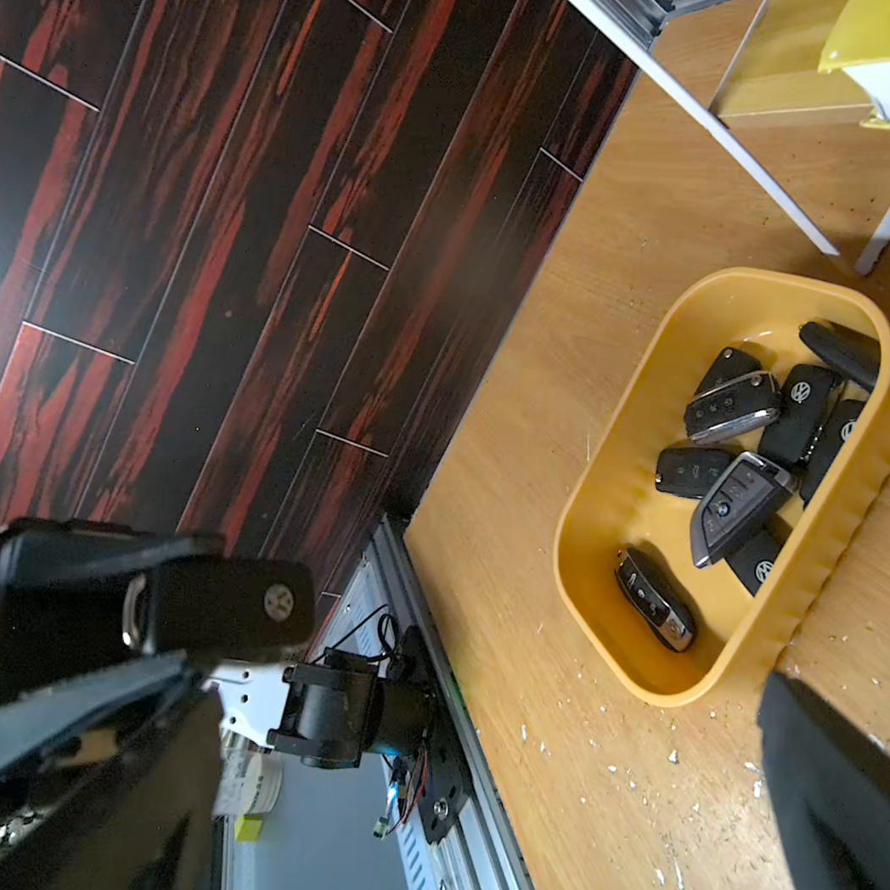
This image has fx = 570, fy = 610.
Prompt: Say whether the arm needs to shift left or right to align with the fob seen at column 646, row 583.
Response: The answer is right.

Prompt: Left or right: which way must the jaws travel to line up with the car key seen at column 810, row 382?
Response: Right!

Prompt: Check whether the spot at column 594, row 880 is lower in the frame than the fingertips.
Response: Yes.

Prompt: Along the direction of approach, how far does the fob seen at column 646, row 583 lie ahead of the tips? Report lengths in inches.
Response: 10 inches forward.

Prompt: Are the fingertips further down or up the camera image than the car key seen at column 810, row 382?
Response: In the camera image, the fingertips appear further down.

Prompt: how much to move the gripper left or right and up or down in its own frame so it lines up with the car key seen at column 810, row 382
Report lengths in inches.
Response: Shift 8 inches right and 3 inches down.

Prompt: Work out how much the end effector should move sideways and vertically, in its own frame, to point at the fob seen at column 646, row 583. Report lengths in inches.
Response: The gripper should go 5 inches right and 8 inches down.

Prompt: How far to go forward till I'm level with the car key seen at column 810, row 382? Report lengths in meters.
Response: The car key seen at column 810, row 382 is 0.26 meters ahead.

